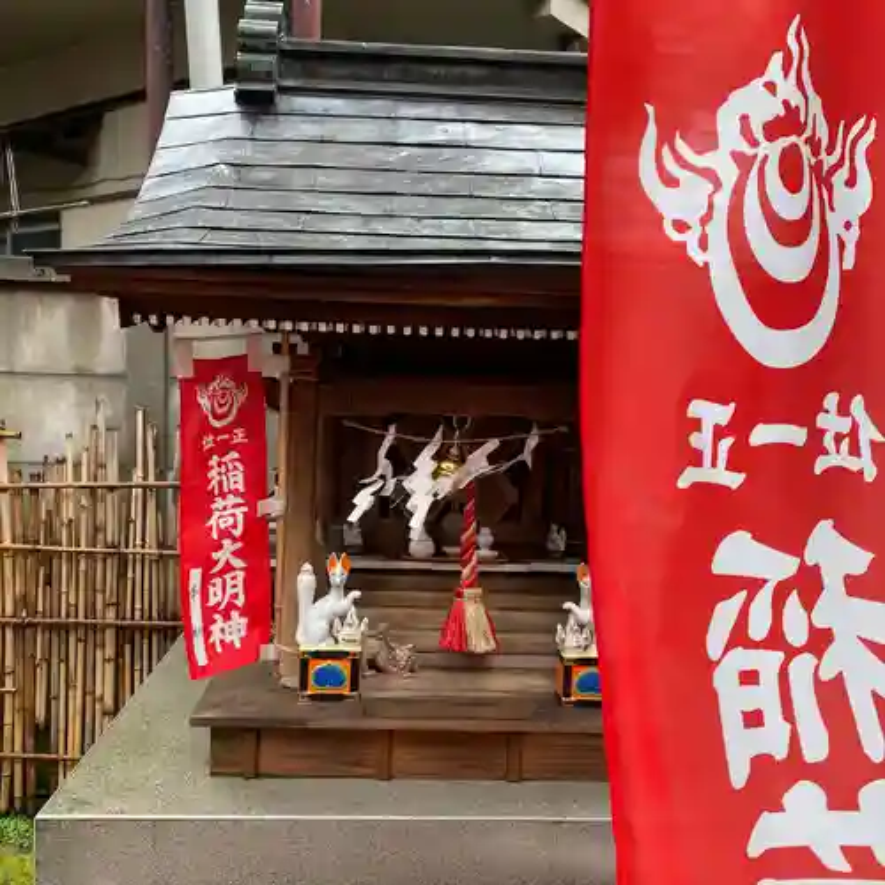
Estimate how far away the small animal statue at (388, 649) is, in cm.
427.0
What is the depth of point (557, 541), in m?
4.68
